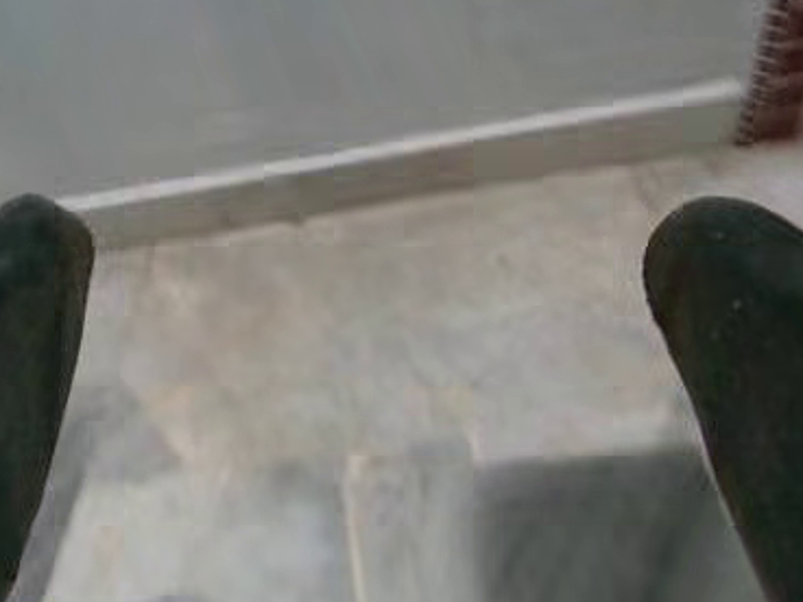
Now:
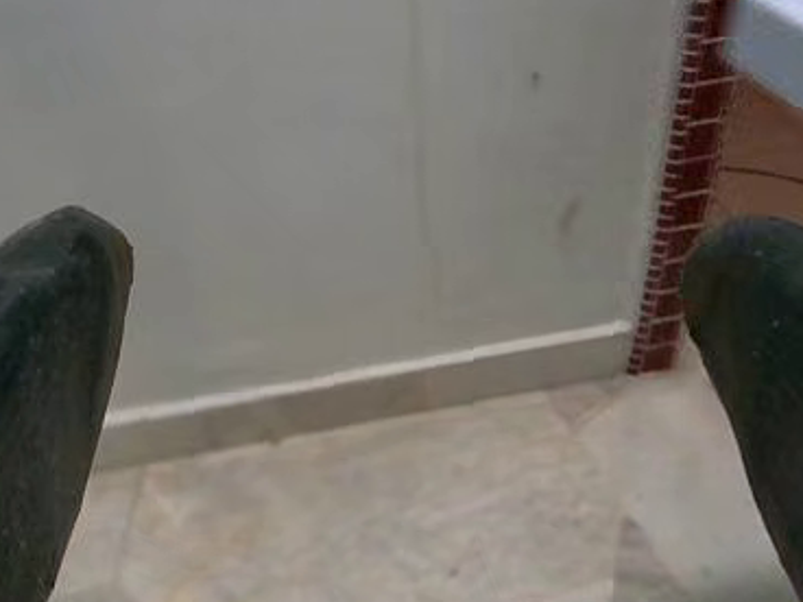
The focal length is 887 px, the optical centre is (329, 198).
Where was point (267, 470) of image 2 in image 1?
[284, 254]
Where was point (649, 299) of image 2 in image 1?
[769, 55]
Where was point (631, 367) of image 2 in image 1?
[741, 138]
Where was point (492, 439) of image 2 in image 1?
[548, 226]
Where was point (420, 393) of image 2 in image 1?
[464, 170]
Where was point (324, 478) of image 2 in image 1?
[345, 267]
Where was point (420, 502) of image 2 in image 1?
[451, 300]
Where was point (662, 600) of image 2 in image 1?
hidden
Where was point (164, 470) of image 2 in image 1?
[176, 250]
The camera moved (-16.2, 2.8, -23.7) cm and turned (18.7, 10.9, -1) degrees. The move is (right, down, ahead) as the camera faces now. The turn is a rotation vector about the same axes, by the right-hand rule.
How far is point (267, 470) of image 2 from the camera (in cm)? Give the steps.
Match in image 1: (284, 254)
Lens distortion: small
Without the rotation = (284, 254) rotated by (-18.7, -10.9, 1) degrees = (95, 567)
Disparity in x = 95 - 267 = -172 px
Pixels from centre = 95 - 329 = -234 px
Depth = (focal length * move right - pixels from centre * move ahead) / disparity = (887 * (-16.2) - (-234) * (-23.7)) / (-172) = (-14369.4 - 5545.8) / (-172) = -19915.2 / (-172) = 115.8 cm
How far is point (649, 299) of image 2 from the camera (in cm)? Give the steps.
Match in image 1: (769, 55)
Lens distortion: small
Without the rotation = (769, 55) rotated by (-18.7, -10.9, 1) degrees = (574, 354)
Disparity in x = 574 - 649 = -75 px
Pixels from centre = 574 - 329 = 245 px
Depth = (focal length * move right - pixels from centre * move ahead) / disparity = (887 * (-16.2) - 245 * (-23.7)) / (-75) = (-14369.4 - (-5806.5)) / (-75) = -8562.9 / (-75) = 114.2 cm
